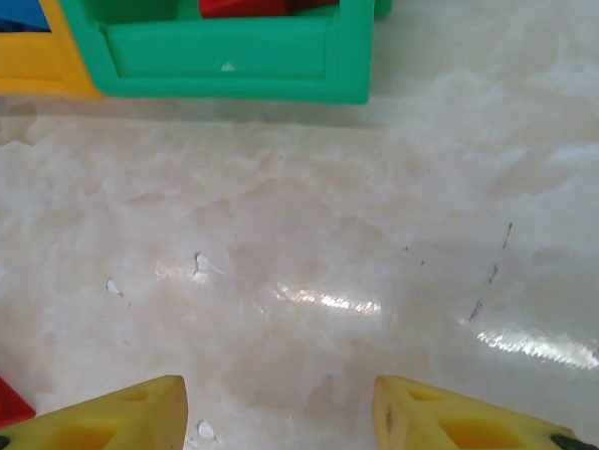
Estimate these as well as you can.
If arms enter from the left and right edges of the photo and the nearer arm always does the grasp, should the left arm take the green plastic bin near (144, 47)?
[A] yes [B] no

[A]

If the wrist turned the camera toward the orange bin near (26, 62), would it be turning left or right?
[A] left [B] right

[A]

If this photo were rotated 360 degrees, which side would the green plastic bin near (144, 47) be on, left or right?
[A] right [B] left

[B]

